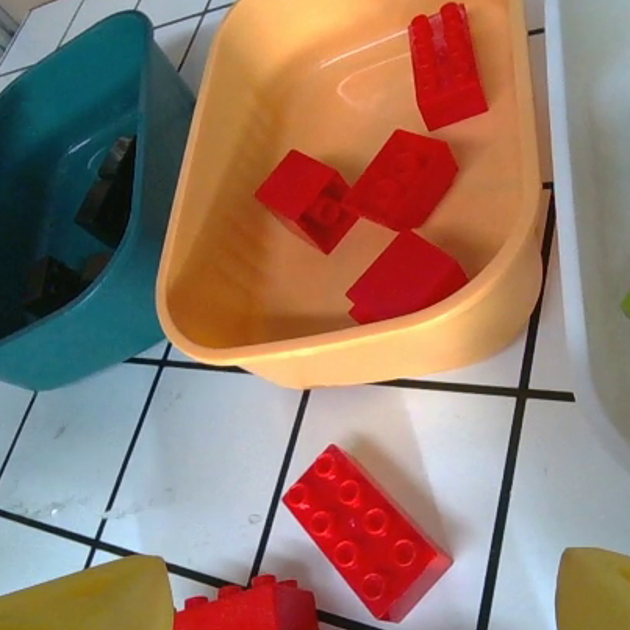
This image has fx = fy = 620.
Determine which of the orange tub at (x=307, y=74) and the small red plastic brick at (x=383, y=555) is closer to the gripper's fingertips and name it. the small red plastic brick
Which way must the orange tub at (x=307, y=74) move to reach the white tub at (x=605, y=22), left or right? right
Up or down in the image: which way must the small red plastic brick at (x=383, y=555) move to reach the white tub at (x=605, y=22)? up
